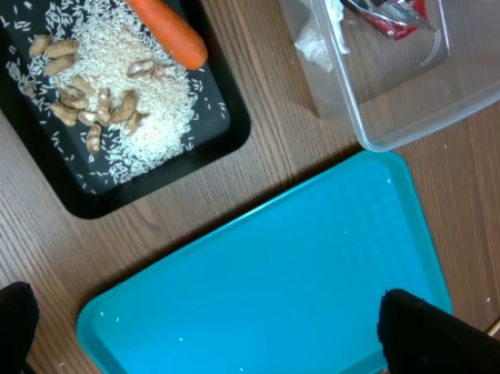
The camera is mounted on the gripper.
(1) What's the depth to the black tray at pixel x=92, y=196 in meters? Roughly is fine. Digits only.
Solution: 0.36
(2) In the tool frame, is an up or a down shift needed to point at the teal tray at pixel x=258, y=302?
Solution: down
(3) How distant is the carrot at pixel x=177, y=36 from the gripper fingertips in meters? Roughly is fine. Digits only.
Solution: 0.27
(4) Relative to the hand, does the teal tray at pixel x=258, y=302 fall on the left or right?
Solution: right
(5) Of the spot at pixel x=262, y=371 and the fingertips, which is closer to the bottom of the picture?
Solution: the spot at pixel x=262, y=371
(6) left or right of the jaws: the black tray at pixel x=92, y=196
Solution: left
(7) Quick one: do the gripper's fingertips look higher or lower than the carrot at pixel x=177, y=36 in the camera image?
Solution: lower
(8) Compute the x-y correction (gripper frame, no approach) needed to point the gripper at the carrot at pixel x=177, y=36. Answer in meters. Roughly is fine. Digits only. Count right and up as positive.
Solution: (-0.03, 0.04)
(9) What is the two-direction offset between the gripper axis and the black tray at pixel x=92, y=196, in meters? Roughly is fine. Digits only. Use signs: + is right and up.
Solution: (-0.12, -0.11)
